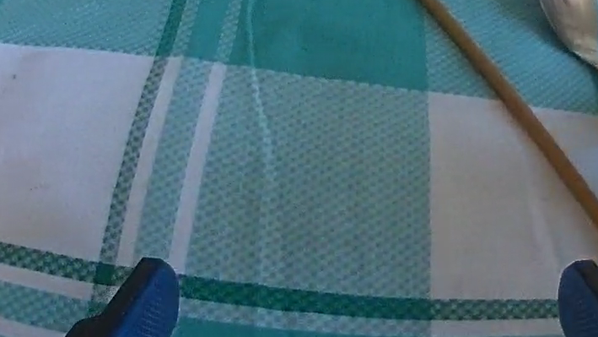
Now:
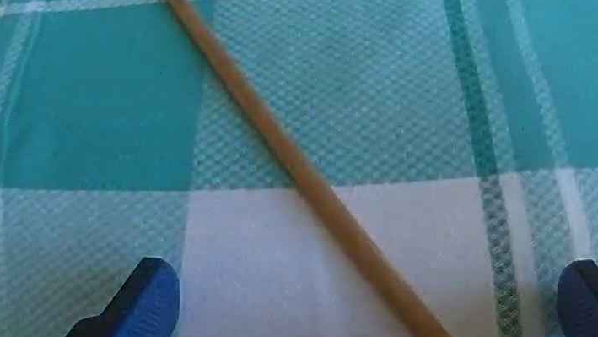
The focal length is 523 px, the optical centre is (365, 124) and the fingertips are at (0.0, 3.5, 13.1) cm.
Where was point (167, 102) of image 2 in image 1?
[398, 28]
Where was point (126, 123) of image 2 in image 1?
[369, 37]
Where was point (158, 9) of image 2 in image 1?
out of view
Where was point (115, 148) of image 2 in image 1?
[362, 53]
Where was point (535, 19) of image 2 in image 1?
out of view
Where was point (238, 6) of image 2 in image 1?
out of view
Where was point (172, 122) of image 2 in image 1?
[405, 42]
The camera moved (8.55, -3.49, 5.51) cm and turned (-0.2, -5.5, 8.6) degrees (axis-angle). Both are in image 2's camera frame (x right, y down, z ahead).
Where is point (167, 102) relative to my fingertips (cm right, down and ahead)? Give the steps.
In image 1: (398, 28)
Lens distortion: small
With the camera's turn undone = (398, 28) rotated by (0.2, 5.5, -8.6) degrees = (434, 18)
Parallax in x = 434 - 167 = 267 px
Pixels from centre = 434 - 365 = 69 px
Depth = (focal length * move right - pixels from centre * move ahead) / parallax = (523 * 8.55 - 69 * 5.51) / 267 = (4471.65 - 380.19) / 267 = 4091.46 / 267 = 15.3 cm
Right of the camera ~ -6.1 cm
Down from the camera ~ -0.7 cm
From the fingertips = (right, down, depth) - fingertips = (-6.1, -0.7, 15.3) - (0.0, 3.5, 13.1) = (-6.1, -4.2, 2.2) cm
Would closing now pinch that exact spot? no
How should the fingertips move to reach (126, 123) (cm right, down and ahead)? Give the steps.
In image 1: (369, 37)
Lens distortion: large, but it mostly cancels out here
With the camera's turn undone = (369, 37) rotated by (0.2, 5.5, -8.6) degrees = (406, 31)
Parallax in x = 406 - 126 = 280 px
Pixels from centre = 406 - 365 = 41 px
Depth = (focal length * move right - pixels from centre * move ahead) / parallax = (523 * 8.55 - 41 * 5.51) / 280 = (4471.65 - 225.91) / 280 = 4245.74 / 280 = 15.2 cm
Right of the camera ~ -7.4 cm
Down from the camera ~ 0.0 cm
From the fingertips = (right, down, depth) - fingertips = (-7.4, 0.0, 15.2) - (0.0, 3.5, 13.1) = (-7.4, -3.5, 2.1) cm
Would closing now pinch that exact spot? no
